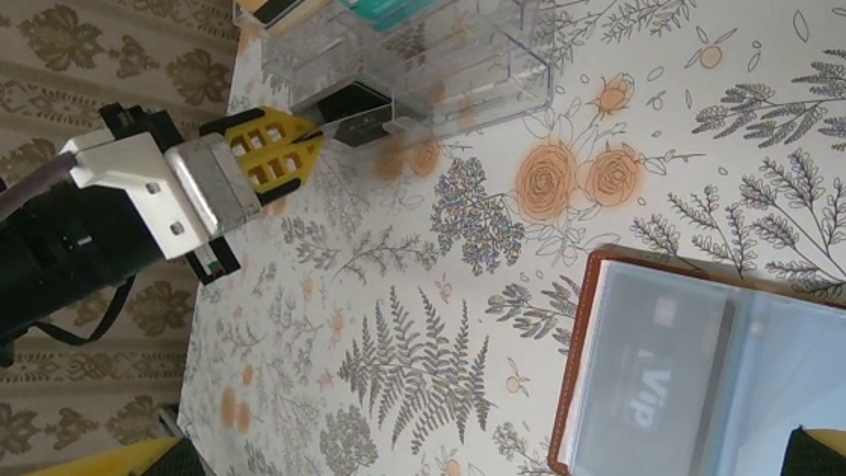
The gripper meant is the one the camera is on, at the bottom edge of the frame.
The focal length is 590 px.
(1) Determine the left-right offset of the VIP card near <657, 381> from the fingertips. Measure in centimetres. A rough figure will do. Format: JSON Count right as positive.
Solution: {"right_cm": 7}
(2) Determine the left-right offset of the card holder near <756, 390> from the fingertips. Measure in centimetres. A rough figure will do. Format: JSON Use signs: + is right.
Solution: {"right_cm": 9}
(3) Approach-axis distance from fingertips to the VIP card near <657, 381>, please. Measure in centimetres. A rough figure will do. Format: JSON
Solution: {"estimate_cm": 12}
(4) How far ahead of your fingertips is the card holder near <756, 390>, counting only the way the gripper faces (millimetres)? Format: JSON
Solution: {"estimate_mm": 92}
